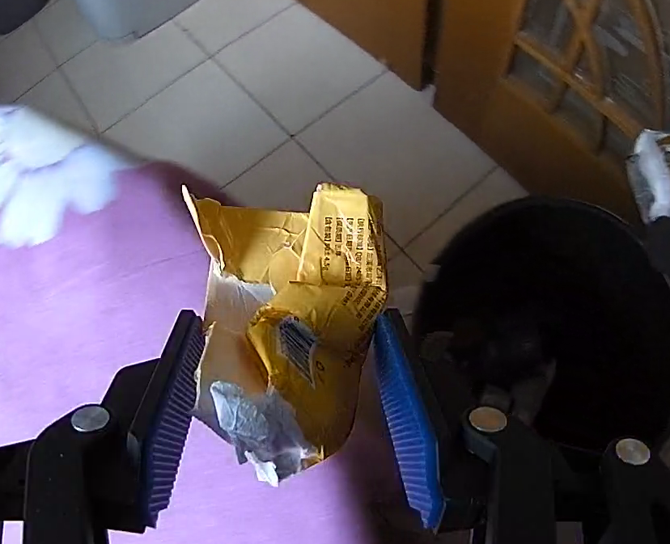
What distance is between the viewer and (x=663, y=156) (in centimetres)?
14.9

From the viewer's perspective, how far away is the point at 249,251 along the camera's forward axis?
0.419 feet

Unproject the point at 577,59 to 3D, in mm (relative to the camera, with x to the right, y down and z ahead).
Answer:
(309, -252, 529)

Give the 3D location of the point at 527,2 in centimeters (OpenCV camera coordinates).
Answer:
(24.9, -32.7, 52.5)

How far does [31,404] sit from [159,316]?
0.226 ft

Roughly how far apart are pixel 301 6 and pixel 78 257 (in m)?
1.005

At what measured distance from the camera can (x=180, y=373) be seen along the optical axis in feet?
0.309

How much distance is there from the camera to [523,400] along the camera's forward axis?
48.3cm

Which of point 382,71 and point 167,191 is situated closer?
point 167,191

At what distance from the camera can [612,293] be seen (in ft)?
1.219

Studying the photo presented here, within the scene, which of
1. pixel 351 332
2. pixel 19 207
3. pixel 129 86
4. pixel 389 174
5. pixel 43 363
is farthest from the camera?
pixel 129 86

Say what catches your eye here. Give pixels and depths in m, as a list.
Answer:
- yellow wrapper (290, 304): 0.114 m

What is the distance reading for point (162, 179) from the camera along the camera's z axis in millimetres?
203

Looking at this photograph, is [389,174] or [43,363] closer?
[43,363]

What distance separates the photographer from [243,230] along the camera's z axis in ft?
0.428

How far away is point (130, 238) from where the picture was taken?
0.190 metres

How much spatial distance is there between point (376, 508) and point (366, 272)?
3.66 inches

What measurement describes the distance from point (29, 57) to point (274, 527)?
1.334 m
